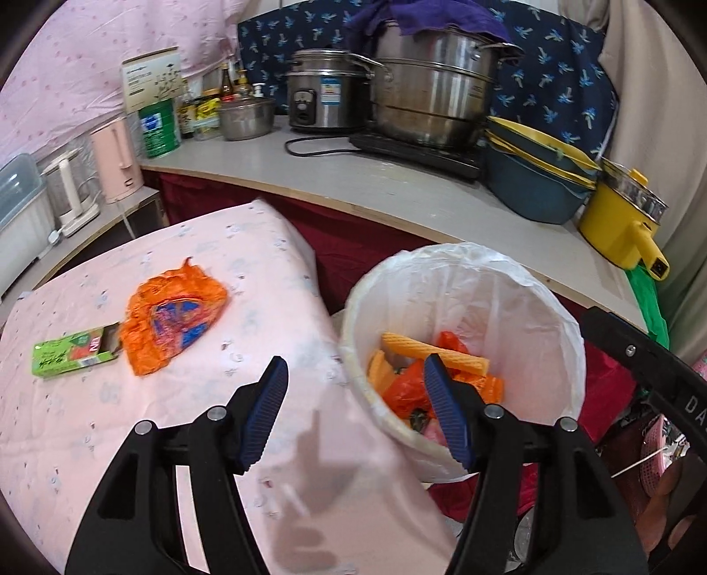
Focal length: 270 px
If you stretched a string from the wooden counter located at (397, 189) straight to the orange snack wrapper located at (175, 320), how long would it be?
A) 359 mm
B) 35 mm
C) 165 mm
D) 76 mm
A)
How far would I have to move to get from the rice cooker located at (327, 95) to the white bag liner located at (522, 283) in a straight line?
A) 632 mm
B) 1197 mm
A)
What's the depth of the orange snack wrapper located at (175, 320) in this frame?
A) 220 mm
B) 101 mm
A)
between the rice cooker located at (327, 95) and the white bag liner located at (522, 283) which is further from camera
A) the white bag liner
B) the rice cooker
B)
